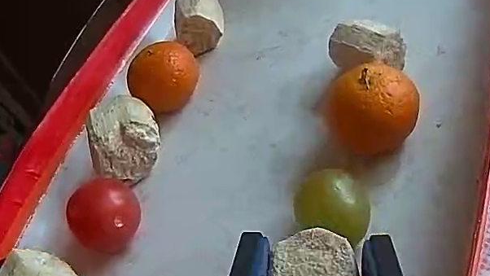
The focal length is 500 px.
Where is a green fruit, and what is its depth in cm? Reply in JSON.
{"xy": [332, 199], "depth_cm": 16.0}
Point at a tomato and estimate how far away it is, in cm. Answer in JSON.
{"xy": [102, 214], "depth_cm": 18.3}
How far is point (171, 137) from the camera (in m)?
0.235
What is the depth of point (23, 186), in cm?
21.5
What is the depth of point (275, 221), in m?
0.187
